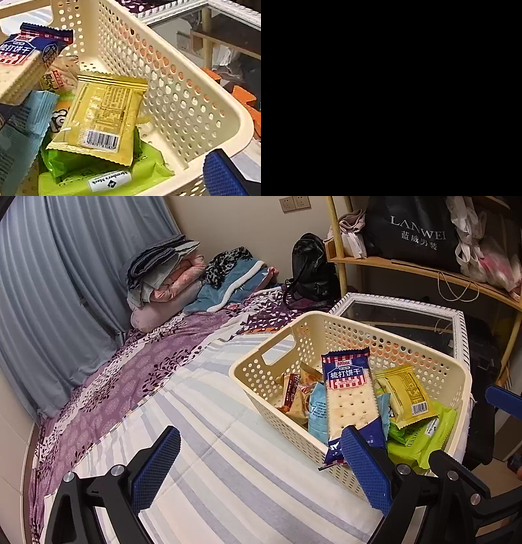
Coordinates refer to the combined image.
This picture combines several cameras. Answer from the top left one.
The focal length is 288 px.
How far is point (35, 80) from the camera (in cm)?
19.7
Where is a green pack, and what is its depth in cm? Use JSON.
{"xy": [104, 183], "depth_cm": 16.1}
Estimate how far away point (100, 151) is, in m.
0.174
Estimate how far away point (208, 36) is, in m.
0.484
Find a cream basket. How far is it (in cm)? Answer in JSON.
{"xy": [206, 90], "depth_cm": 20.3}
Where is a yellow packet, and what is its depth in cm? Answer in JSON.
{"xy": [104, 118], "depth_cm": 18.7}
